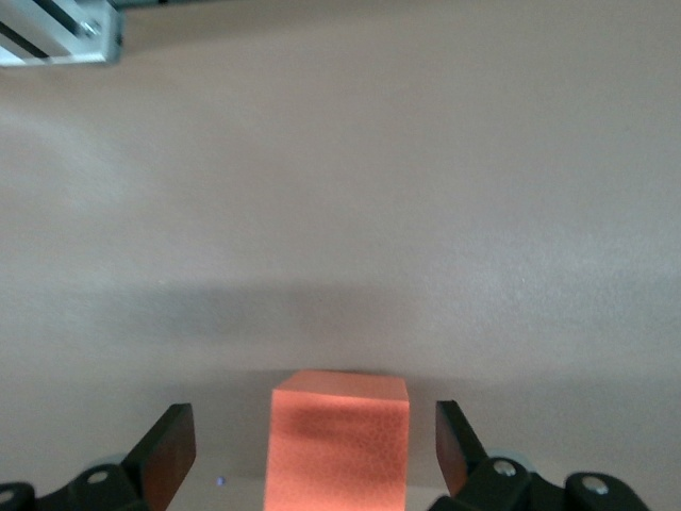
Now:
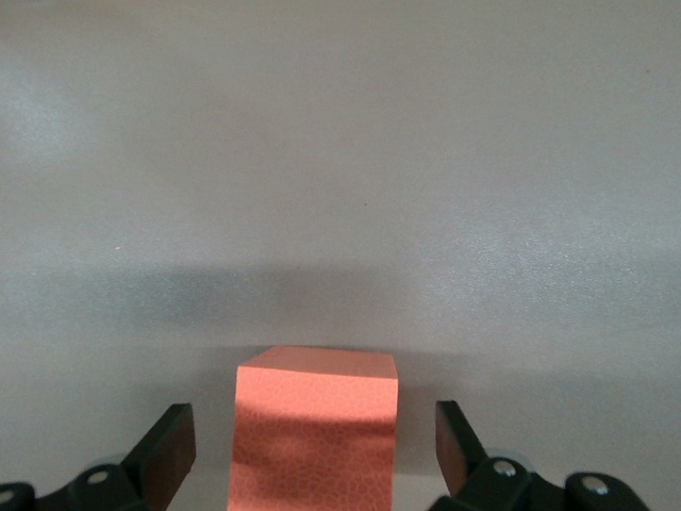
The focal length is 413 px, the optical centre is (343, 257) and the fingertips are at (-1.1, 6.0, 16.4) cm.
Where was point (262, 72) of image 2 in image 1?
[287, 128]
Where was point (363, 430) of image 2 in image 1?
[380, 445]
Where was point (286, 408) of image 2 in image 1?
[314, 426]
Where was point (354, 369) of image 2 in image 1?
[372, 393]
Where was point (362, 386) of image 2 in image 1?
[379, 408]
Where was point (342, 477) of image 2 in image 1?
[361, 485]
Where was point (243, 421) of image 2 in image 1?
[277, 437]
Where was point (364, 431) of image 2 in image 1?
[381, 446]
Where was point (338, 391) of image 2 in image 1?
[359, 412]
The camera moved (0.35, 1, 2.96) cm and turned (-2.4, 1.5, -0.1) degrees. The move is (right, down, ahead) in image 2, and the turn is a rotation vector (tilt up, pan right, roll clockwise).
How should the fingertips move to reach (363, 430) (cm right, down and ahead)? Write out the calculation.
In image 1: (380, 445)
Lens distortion: small
With the camera's turn undone = (380, 445) rotated by (2.4, -1.5, 0.1) degrees = (368, 424)
Shift in y = 424 - 430 = -6 px, too small to triangulate
Depth ≈ 14.6 cm
Right of the camera = (x - centre x) * depth / focal length = (363 - 343) * 14.6 / 413 = 0.7 cm
Down from the camera = (y - centre y) * depth / focal length = (430 - 257) * 14.6 / 413 = 6.1 cm
Offset = (right, down, depth) - fingertips = (0.7, 6.1, 14.6) - (-1.1, 6.0, 16.4) = (1.8, 0.1, -1.8) cm
Would closing now pinch that exact spot? yes
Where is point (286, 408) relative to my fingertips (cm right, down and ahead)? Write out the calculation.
In image 1: (314, 426)
Lens distortion: small
With the camera's turn undone = (314, 426) rotated by (2.4, -1.5, 0.1) degrees = (303, 406)
Shift in x = 303 - 286 = 17 px
Pixels from centre = 303 - 343 = -40 px
Depth = (focal length * move right - pixels from centre * move ahead) / shift = (413 * 0.35 - (-40) * 2.96) / 17 = (144.55 - (-118.4)) / 17 = 262.95 / 17 = 15.5 cm
Right of the camera = (x - centre x) * depth / focal length = (286 - 343) * 15.5 / 413 = -2.1 cm
Down from the camera = (y - centre y) * depth / focal length = (408 - 257) * 15.5 / 413 = 5.7 cm
Offset = (right, down, depth) - fingertips = (-2.1, 5.7, 15.5) - (-1.1, 6.0, 16.4) = (-1.0, -0.3, -0.9) cm
Would closing now pinch that exact spot? yes
